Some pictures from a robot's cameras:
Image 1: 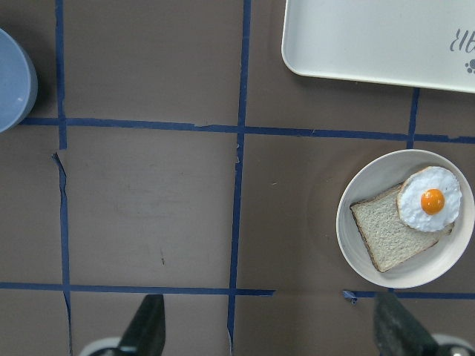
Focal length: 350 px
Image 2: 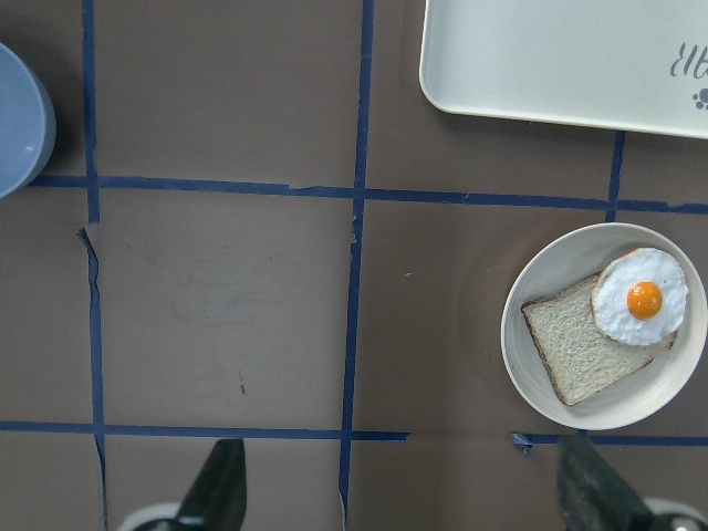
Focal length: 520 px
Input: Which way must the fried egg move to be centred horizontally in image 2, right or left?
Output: Left.
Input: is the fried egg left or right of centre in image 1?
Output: Right.
